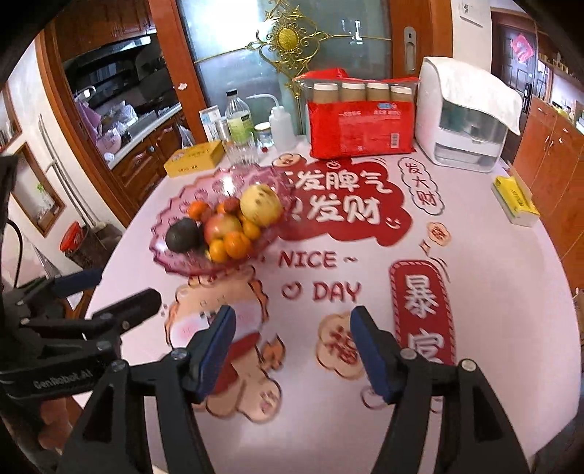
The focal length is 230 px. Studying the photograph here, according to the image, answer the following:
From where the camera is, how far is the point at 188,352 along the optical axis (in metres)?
0.08

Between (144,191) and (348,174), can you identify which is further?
(144,191)

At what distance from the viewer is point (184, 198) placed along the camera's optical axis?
0.43m

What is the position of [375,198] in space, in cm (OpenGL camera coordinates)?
(16.9, 10.9, -42.6)

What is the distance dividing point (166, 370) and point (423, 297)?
331 millimetres

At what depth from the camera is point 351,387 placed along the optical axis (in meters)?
0.23

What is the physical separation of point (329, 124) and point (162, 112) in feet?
5.93

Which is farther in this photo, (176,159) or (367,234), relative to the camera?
(176,159)

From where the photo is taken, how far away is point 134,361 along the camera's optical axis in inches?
10.95

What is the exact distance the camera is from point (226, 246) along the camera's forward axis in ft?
1.06

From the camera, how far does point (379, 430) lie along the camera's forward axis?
0.19 m

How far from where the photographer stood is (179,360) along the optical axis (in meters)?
0.07

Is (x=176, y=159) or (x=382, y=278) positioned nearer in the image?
(x=382, y=278)

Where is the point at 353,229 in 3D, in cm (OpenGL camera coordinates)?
(10.7, 3.8, -38.5)

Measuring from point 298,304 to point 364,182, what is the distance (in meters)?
0.31

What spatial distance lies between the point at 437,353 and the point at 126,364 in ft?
1.08

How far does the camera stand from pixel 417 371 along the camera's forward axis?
0.214ft
